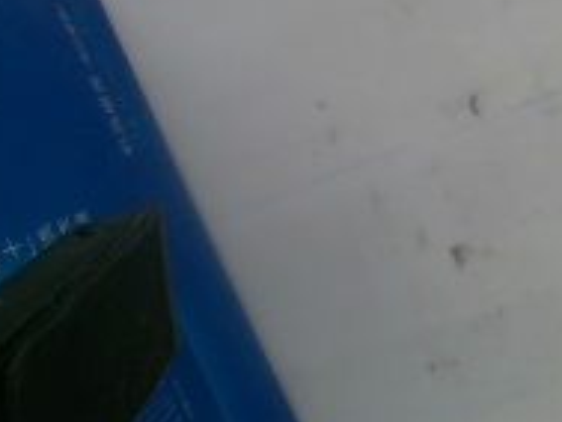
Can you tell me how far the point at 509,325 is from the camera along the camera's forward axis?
21.4cm

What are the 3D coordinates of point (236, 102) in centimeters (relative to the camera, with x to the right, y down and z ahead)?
(-1.4, -3.7, 22.5)

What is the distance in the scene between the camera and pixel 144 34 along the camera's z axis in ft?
0.75

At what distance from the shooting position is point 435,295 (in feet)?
0.72

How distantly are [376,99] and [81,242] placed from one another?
139 mm

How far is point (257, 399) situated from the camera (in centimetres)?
22.5

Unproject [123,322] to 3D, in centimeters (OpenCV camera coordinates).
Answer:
(-2.0, 1.4, 8.8)

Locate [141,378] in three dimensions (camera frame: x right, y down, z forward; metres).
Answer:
(-0.019, 0.023, 0.094)

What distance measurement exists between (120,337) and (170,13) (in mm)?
162

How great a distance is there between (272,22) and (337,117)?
3.8 centimetres

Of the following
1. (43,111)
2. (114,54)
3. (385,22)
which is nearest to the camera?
(43,111)

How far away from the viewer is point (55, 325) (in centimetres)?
7.2

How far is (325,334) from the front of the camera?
23.5cm

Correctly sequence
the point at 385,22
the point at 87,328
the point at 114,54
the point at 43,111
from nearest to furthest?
the point at 87,328, the point at 43,111, the point at 385,22, the point at 114,54

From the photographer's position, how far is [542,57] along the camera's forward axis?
0.19 meters

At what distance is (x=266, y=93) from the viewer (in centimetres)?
22.1

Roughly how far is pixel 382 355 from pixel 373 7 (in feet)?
0.40

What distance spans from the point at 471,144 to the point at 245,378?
109 millimetres

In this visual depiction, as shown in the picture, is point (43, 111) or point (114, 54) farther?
point (114, 54)

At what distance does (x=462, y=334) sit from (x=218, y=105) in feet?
0.38

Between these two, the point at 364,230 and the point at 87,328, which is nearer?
the point at 87,328

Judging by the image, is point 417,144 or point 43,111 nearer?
point 43,111

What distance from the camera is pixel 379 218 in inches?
8.63
